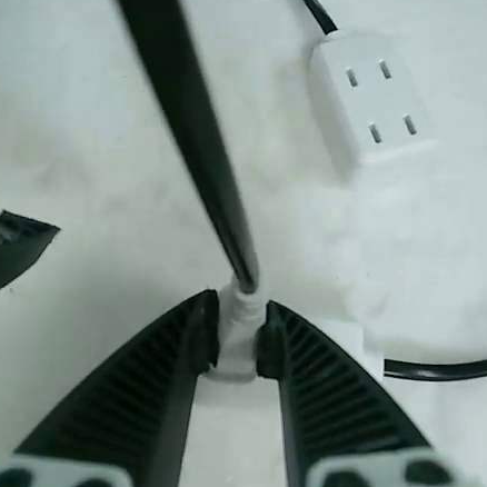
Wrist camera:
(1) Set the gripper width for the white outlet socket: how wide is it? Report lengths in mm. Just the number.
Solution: 34
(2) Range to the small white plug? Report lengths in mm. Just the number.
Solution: 124
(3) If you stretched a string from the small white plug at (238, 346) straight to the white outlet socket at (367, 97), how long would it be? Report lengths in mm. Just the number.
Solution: 94
